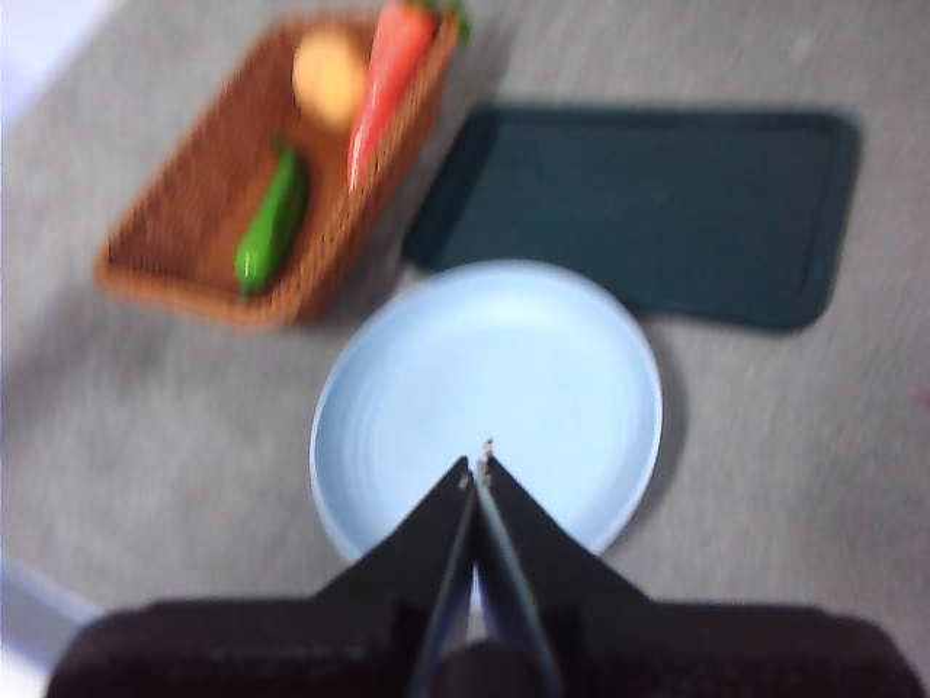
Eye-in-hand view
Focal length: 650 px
drop target offset from fingertips: 256 mm; arm speed: 35%
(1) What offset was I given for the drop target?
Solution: 256 mm
(2) Looking down the gripper's axis, how far ahead of the tips is the pepper at (271, 220)? In centimeters, please. Return JSON.
Solution: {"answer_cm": 36.2}
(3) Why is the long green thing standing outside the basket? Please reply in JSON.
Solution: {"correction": "The long green thing is not outside the basket; it is lying inside it."}
(4) How far are the pincers' tips from the blue plate at (565, 362)? In centimeters, please. Return JSON.
Solution: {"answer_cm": 26.5}
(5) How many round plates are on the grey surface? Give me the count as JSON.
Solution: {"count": 1}
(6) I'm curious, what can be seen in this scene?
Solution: pale blue plate, dark tray, brown basket, green pepper, red carrot-like item, round yellowish item, black gripper
